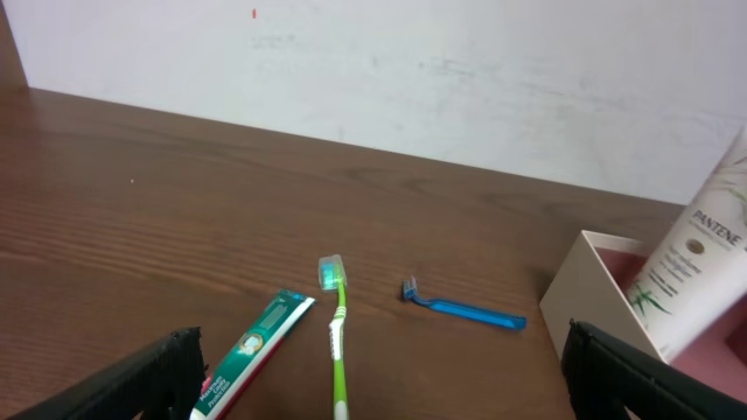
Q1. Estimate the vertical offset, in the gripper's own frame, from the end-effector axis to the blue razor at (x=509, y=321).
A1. 6in down

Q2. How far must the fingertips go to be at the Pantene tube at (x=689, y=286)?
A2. 9in

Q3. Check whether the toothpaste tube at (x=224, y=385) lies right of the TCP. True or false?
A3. false

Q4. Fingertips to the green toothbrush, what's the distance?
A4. 9in

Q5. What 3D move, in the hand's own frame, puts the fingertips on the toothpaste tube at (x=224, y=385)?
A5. 4in to the left; 5in down; 3in forward

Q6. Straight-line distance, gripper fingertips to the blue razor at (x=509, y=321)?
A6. 11in

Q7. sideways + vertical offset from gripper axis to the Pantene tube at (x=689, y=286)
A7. 8in to the right; 3in down

